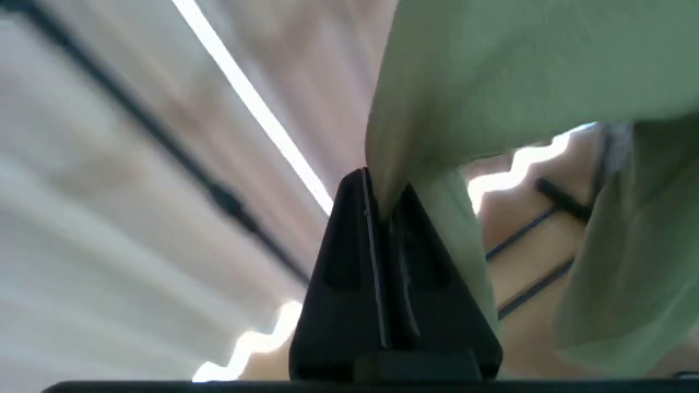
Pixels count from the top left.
Pixel (506, 252) lies at roughly 1081 mm from the camera.
The z-distance from the camera to pixel (25, 241) is 586 mm.
Of the two, pixel (311, 158) and pixel (158, 60), the farther is pixel (311, 158).
The distance between the lens and pixel (560, 209) is 1103 mm.
Between pixel (225, 47) and pixel (215, 333), the one closer to the camera is pixel (225, 47).
The straight-line distance between pixel (506, 252) and pixel (25, 241) is 1140 mm.
Pixel (560, 209) lies at a distance from pixel (225, 47) of about 1057 mm.
